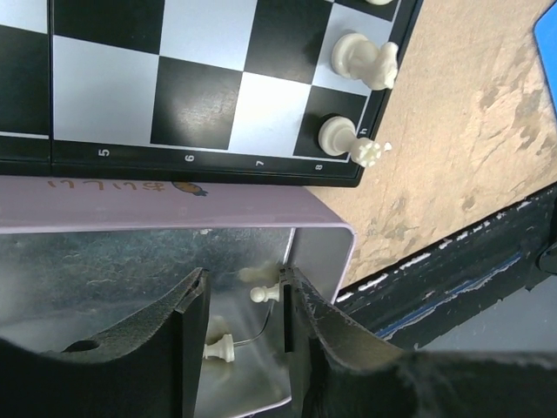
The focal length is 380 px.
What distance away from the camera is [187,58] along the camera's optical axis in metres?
0.13

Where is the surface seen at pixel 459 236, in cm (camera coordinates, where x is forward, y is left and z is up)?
(29.6, -14.2, -2.2)

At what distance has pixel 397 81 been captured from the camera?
0.20m

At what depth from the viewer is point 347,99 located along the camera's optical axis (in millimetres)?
170

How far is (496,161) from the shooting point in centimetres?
27.5

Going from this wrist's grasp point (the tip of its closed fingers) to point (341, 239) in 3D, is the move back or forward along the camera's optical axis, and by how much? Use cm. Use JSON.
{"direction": "forward", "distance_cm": 2.1}

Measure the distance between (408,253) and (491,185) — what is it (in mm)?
83

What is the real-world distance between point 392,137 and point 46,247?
0.602 feet

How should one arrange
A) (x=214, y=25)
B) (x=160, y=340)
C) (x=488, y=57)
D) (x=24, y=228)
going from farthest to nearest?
(x=488, y=57)
(x=214, y=25)
(x=24, y=228)
(x=160, y=340)

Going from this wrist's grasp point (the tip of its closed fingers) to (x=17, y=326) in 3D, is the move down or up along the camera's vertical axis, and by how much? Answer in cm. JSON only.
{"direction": "down", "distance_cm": 2.6}

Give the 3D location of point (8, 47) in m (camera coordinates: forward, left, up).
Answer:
(0.106, 0.079, 0.047)

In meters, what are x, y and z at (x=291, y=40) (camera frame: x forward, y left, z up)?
(0.145, -0.005, 0.065)

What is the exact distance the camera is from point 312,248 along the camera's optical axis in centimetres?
19.4

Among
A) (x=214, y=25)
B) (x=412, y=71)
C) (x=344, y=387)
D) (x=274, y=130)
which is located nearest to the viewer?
(x=344, y=387)

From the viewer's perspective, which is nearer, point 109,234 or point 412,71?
point 109,234

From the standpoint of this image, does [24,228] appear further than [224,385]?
No

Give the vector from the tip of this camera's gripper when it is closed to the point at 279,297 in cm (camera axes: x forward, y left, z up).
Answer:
(6.0, -1.2, -2.3)

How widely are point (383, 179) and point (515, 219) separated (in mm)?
169

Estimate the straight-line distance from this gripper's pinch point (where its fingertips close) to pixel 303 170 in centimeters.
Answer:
5.8

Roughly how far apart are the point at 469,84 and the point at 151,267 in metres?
0.21

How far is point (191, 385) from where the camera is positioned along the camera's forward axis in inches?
4.20

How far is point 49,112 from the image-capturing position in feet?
0.39

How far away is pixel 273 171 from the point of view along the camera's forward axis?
0.17 metres

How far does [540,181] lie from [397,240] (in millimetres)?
154

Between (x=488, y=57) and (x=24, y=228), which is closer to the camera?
(x=24, y=228)

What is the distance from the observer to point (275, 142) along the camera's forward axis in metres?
0.16

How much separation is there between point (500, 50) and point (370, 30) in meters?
0.12
